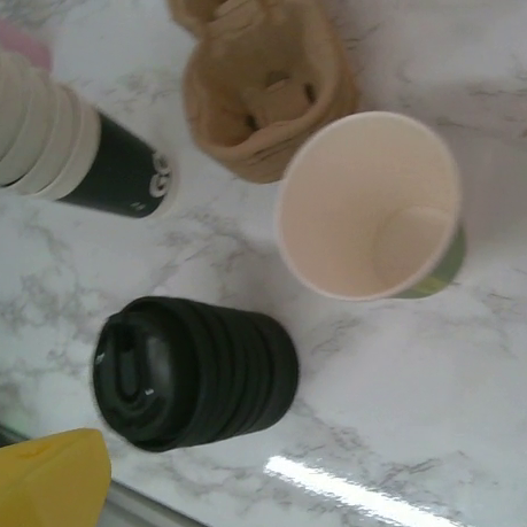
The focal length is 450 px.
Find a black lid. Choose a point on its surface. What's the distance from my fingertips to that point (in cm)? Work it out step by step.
Where the fingertips would meet: at (329, 453), depth ≈ 9.3 cm
Black lid: at (145, 366), depth ≈ 24.2 cm
Forward = object depth − fingertip depth = 24.2 − 9.3 = 14.9 cm
Right of the fingertips ≈ -9.8 cm
Down from the fingertips ≈ 1.1 cm
Total distance = √(forward² + right² + down²) = √(14.9² + (-9.8)² + 1.1²) = 17.9 cm
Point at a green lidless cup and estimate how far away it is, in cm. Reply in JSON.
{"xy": [369, 229], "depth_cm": 30.2}
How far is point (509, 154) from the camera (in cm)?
28.6
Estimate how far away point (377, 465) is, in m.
0.29
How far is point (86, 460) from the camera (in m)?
0.09
